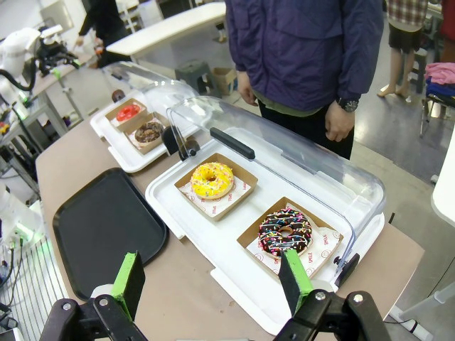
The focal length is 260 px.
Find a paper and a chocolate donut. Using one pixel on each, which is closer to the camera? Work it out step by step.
Paper: pixel (212, 207), depth ≈ 53.1 cm
Chocolate donut: pixel (291, 220), depth ≈ 43.6 cm
Depths: 43.6 < 53.1
Closer: chocolate donut
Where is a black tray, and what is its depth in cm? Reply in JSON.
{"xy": [106, 222], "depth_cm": 57.6}
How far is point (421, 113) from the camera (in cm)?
180.5
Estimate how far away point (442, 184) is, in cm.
44.1
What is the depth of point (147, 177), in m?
0.650
